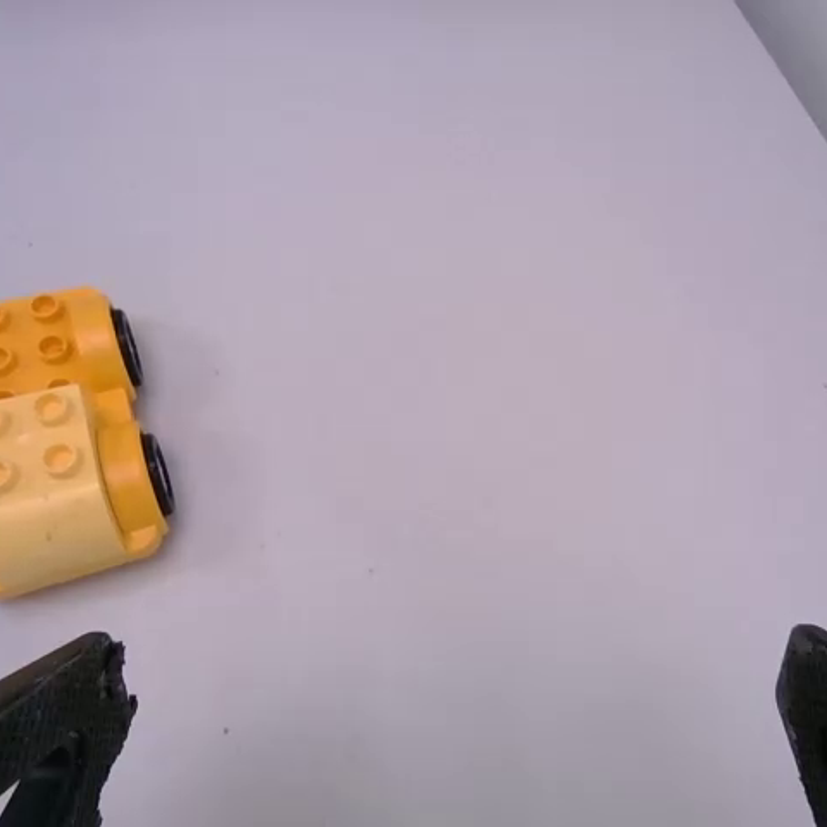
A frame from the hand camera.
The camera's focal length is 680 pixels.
> Do I correct left or right to get aligned with the pale-yellow block?
left
> How far forward, along the gripper's axis, is the pale-yellow block from the tips of the jaws? Round it.
roughly 8 centimeters
